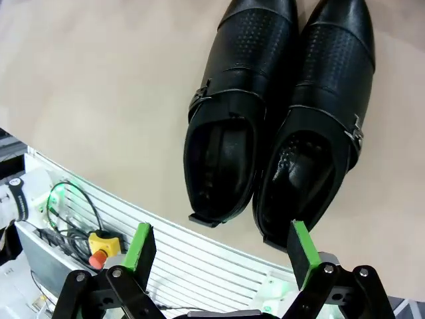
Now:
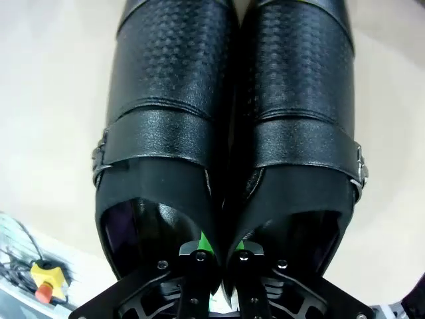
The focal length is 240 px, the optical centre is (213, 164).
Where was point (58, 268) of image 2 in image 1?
[116, 239]
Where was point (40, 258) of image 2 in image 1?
[99, 228]
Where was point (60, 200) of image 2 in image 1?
[141, 165]
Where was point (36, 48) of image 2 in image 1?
[133, 38]
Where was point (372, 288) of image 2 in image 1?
[404, 280]
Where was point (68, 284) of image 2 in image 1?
[122, 256]
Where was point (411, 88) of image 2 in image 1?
out of view
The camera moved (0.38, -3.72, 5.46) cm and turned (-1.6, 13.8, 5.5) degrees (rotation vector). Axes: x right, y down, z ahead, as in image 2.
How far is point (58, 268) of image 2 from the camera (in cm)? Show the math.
In image 1: (116, 239)
Lens distortion: too large to triangulate
Estimated depth ~ 43.5 cm
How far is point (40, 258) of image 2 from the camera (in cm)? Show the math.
In image 1: (99, 228)
Lens distortion: too large to triangulate
Estimated depth ~ 46.3 cm
